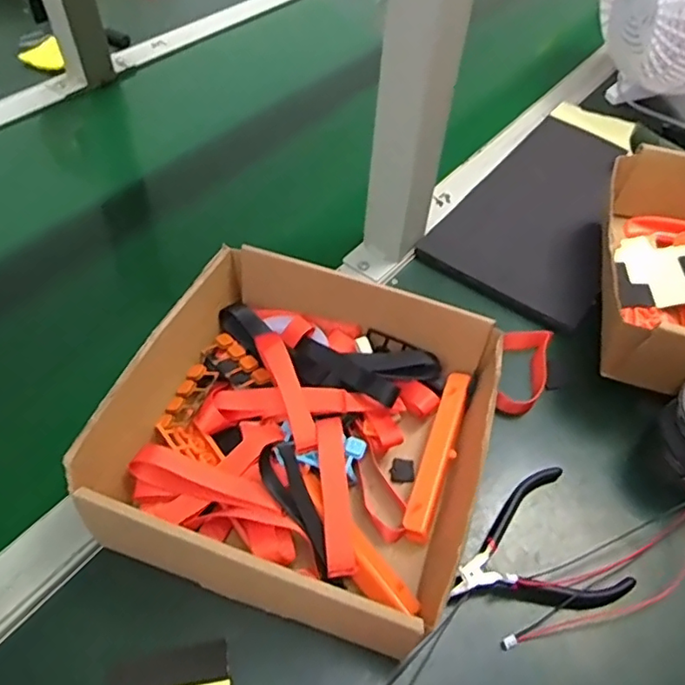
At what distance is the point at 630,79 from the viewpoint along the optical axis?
2.224 ft

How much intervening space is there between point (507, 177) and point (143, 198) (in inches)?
18.25

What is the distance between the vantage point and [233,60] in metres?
0.813

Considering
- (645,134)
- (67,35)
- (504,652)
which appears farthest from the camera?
(67,35)

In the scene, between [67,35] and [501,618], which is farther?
[67,35]

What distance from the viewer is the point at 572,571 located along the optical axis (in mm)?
346

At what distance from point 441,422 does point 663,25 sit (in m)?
0.513

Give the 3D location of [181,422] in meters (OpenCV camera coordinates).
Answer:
(-0.104, 0.052, 0.373)

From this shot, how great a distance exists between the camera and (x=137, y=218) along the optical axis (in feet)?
2.496

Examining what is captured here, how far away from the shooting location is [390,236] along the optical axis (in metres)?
0.493

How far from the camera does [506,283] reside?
0.496 metres

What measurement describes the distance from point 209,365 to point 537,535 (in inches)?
9.52

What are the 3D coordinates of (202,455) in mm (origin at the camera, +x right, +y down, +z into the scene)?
(-88, 71, 365)

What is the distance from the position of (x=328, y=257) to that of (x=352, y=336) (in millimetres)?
327

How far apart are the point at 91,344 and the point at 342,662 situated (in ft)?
1.437

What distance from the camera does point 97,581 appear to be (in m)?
0.318

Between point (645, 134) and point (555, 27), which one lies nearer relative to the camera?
point (645, 134)

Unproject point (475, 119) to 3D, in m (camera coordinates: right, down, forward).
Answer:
(0.422, -0.705, 1.798)

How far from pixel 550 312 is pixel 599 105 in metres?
0.394

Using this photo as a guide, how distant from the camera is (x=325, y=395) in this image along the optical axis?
37.7cm

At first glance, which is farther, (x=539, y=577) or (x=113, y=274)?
(x=113, y=274)

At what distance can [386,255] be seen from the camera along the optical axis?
506 millimetres

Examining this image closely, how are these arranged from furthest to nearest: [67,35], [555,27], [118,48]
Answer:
1. [555,27]
2. [118,48]
3. [67,35]
